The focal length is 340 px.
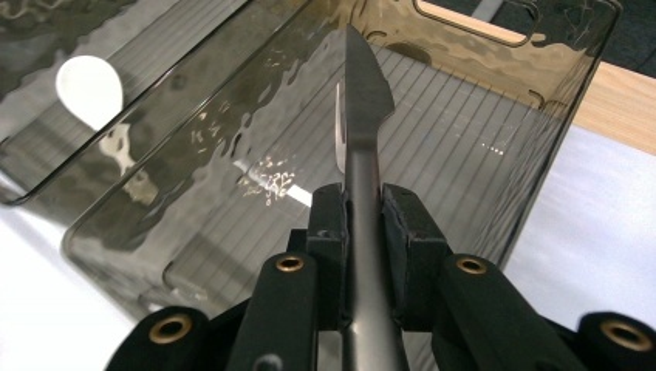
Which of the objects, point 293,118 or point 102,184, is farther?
point 293,118

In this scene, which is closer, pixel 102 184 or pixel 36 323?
pixel 102 184

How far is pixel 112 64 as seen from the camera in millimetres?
290

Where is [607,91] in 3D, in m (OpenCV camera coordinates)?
(0.197, -0.066, 0.235)

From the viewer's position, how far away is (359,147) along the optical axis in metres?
0.132

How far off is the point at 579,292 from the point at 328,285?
178 millimetres

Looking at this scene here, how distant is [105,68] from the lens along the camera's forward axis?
10.25 inches

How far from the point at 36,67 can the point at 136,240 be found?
0.223 metres

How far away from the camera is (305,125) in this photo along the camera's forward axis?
0.247m

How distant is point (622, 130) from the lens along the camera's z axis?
221mm

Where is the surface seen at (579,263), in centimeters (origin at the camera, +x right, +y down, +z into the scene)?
(14.2, 4.4, 18.7)

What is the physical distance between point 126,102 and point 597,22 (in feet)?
1.082

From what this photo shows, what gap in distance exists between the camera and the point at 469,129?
23.5cm

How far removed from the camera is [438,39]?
0.258m

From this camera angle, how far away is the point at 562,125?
151 mm

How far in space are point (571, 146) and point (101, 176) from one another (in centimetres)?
27.7

